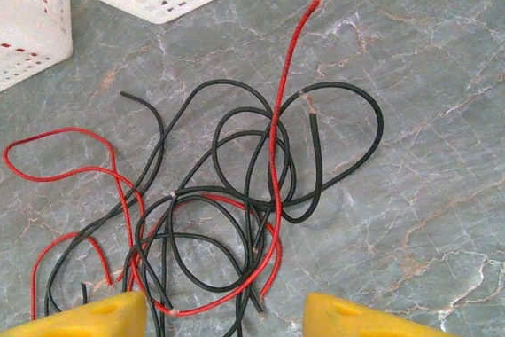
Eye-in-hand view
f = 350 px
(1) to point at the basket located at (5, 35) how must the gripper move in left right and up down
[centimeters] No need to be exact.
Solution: The sideways and vertical offset from the gripper's axis to the basket located at (5, 35) is 18 cm left and 6 cm up.
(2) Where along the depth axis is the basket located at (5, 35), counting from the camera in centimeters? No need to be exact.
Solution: In camera coordinates, the basket located at (5, 35) has a depth of 27 cm.
